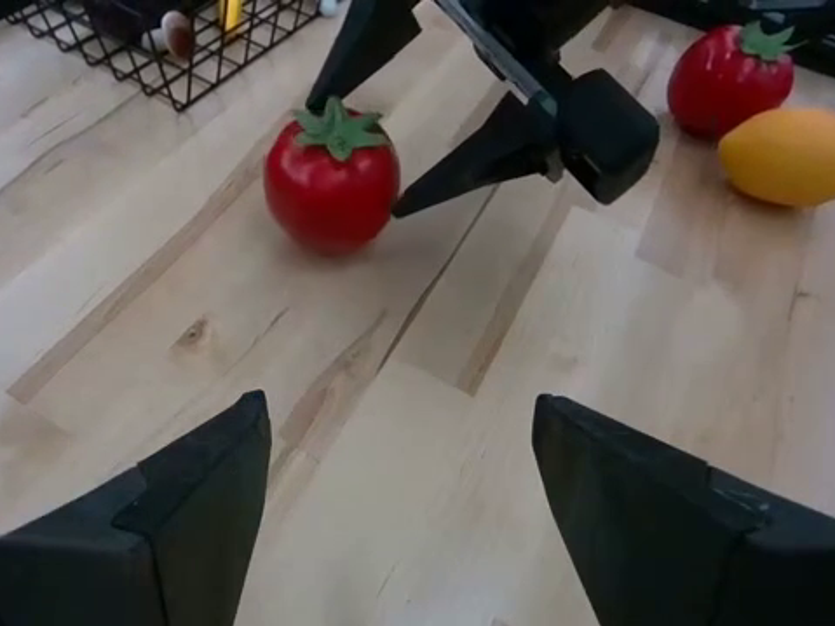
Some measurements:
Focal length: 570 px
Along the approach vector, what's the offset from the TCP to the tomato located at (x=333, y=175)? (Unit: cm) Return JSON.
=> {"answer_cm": 16.6}
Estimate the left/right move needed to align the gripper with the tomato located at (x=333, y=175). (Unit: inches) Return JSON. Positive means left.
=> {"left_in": 0.8}
